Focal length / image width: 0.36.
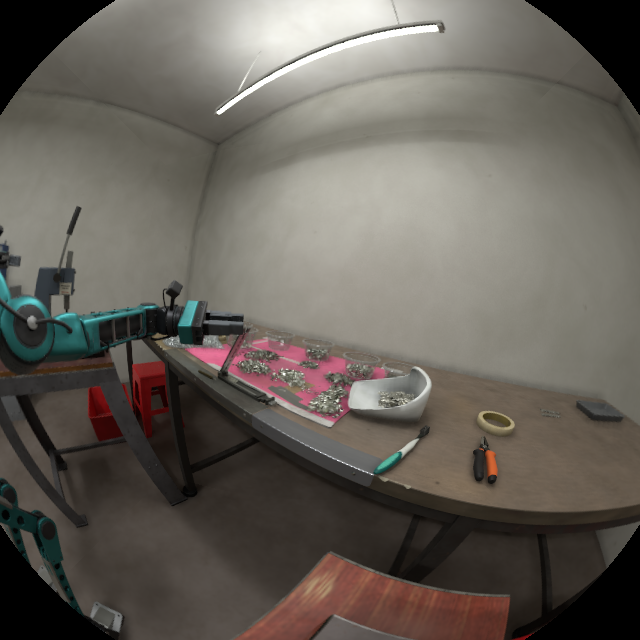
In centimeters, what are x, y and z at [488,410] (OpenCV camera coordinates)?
(45.8, 24.6, 47.0)

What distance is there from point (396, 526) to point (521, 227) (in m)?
1.45

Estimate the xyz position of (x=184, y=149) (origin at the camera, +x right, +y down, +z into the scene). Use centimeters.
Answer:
(-138.8, -174.7, 159.1)

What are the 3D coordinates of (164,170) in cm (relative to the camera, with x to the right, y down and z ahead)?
(-149.8, -144.1, 151.1)

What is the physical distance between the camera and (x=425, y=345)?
921 mm

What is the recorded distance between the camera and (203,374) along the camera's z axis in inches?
20.71

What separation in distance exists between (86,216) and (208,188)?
1277mm

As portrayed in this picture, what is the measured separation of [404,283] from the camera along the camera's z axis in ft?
3.17

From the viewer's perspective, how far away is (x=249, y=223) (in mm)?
1521

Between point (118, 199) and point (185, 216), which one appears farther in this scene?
point (185, 216)

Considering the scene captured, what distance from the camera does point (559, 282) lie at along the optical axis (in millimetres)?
569

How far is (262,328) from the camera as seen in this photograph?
1339 mm

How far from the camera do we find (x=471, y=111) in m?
0.66

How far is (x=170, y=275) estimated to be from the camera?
1.88m

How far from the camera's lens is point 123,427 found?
1.796 ft

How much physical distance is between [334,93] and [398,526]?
8.794ft

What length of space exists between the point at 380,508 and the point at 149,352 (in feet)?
7.45

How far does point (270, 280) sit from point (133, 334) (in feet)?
3.59

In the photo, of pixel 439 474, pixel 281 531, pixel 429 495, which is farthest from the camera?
pixel 281 531

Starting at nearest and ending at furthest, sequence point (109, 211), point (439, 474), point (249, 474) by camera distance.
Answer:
point (439, 474), point (249, 474), point (109, 211)

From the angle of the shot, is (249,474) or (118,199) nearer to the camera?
(249,474)

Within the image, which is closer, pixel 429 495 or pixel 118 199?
pixel 429 495

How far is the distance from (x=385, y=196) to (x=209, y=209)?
1714 millimetres
